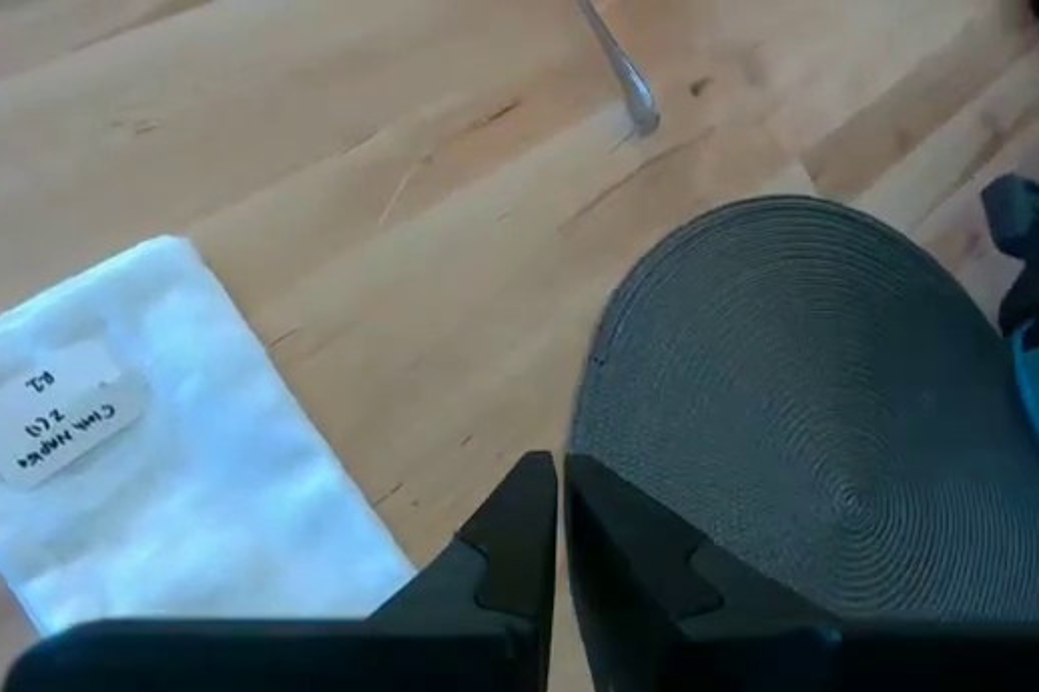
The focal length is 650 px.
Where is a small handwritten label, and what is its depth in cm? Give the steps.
Position in the image: (63, 408)
Edge pixels: (31, 375), (83, 453)
Size in pixels = √((83 - 31)² + (453 - 375)²) = 94 px
Physical size ≈ 3.6 cm
Depth = focal length · physical size / size in pixels = 650 · 3.6 / 94 = 24.9 cm
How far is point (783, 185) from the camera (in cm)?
40.9
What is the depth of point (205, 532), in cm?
26.3
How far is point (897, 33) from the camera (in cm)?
47.6
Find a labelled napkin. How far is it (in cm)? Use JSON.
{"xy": [103, 428], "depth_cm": 25.8}
